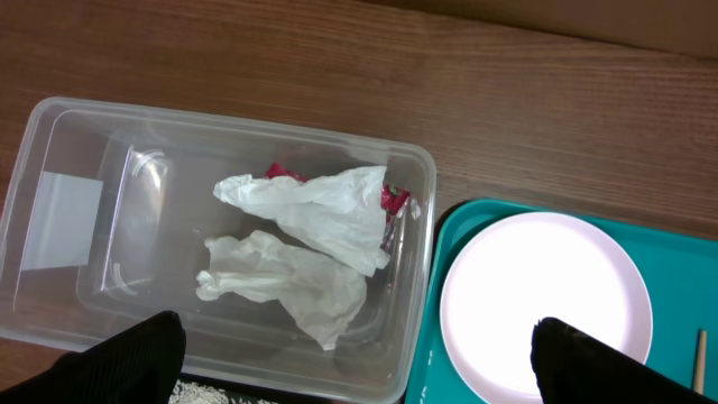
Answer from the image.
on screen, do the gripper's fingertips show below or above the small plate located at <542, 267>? Below.
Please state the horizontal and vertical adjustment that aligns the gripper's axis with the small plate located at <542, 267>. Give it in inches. 6.8 inches right, then 5.3 inches down.
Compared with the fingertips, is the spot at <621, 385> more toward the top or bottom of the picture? Bottom.
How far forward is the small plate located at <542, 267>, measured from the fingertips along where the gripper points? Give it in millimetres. Roughly 211 millimetres.
